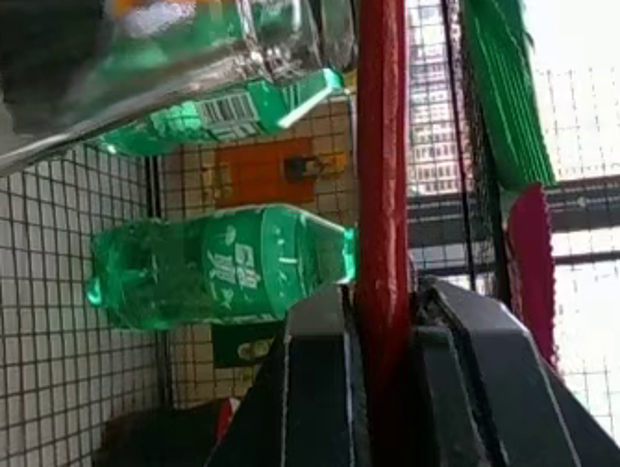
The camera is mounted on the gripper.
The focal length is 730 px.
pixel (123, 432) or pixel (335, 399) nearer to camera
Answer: Pixel (335, 399)
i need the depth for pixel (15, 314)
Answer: 307 mm
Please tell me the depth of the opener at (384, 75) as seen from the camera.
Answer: 82 mm
